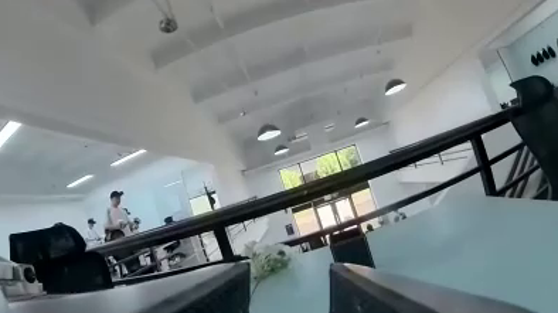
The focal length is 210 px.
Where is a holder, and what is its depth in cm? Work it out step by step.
Position in the image: (353, 247)
Opposite edges: (331, 255), (367, 244)
Span in the image = sqrt((367 - 331)**2 + (255 - 244)**2) = 38 px
Actual span ~ 8.6 cm
Distance = focal length * actual span / span in the image = 210 * 8.6 / 38 = 47.5 cm
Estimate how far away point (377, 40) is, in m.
4.666
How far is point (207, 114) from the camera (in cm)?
563.5
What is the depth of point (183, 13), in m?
2.683
